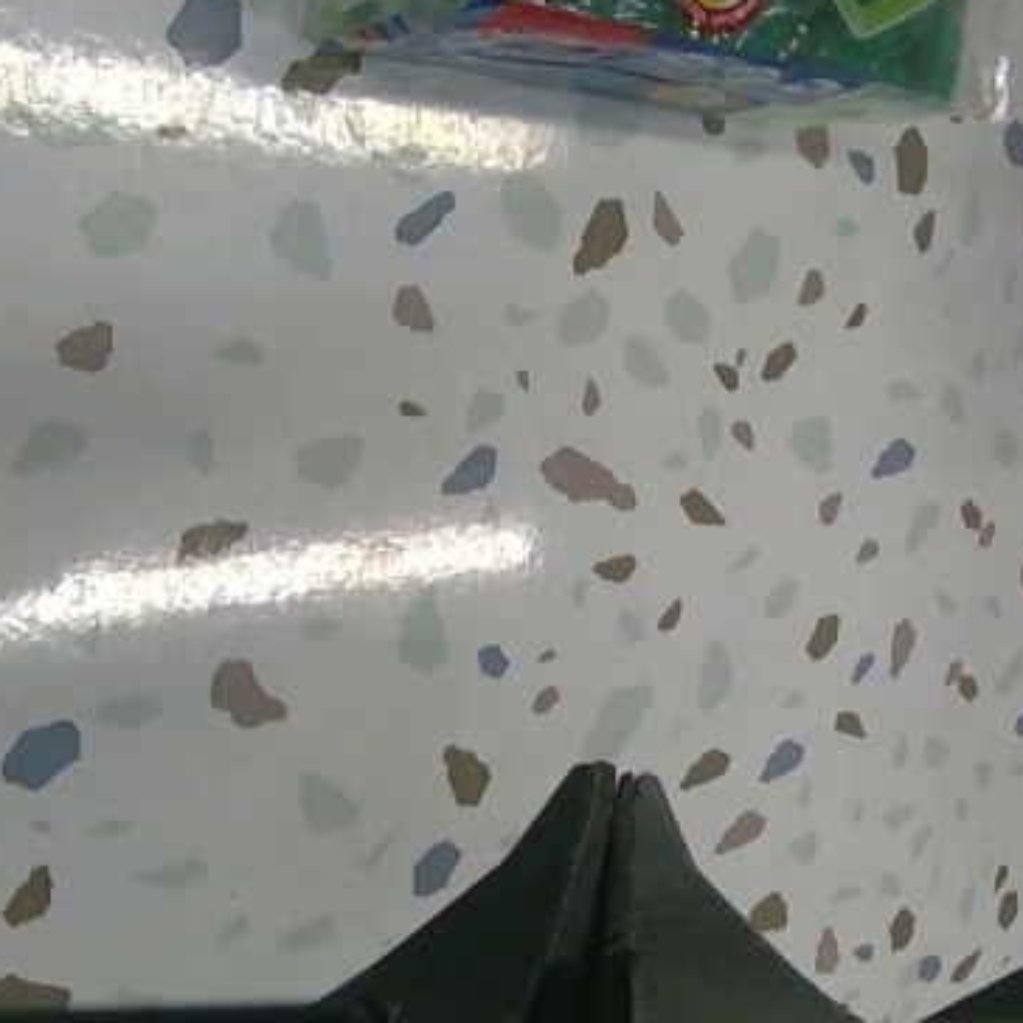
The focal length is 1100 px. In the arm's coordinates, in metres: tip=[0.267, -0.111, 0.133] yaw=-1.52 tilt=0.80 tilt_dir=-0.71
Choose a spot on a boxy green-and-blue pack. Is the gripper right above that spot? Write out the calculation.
Boxy green-and-blue pack: at (704, 18)
Going straight down, the gripper lands at: (312, 581)
Gap right in the image ≈ 0.057 m
Gap up in the image ≈ 0.109 m
Image right, in the arm's axes = (cos(yaw), sin(yaw)) = (cos(-1.52), sin(-1.52)) = (0.051, -0.999)
Image up, in the arm's axes = (-sin(yaw), cos(yaw)) = (0.999, 0.051)
Move = gap right × image right + gap up × image up = 0.057 × (0.051, -0.999) + 0.109 × (0.999, 0.051) = (0.112, -0.051) m
New position = tip + move = (0.267, -0.111) + (0.112, -0.051) = (0.379, -0.162) m
Distance to move = √(0.112² + (-0.051)²) = 0.123 m
Lined up (within 0.02 m)? 0.123 ≥ 0.02, so no
